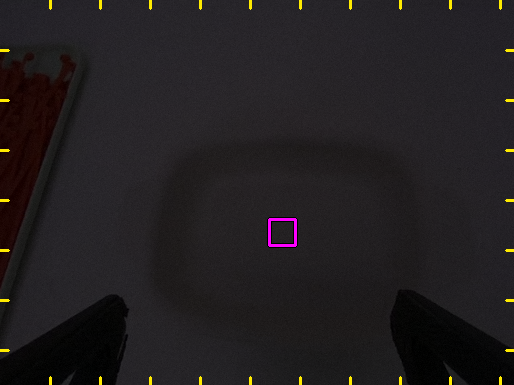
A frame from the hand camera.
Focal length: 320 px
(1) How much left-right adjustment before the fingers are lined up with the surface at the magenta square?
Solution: The lateral move that lines the hand up with the surface at the magenta square is 0.018 meters to the right.
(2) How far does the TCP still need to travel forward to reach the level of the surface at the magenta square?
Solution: Counting only the direction the gripper points, the surface at the magenta square is ahead of the jaw tips by 0.141 meters.
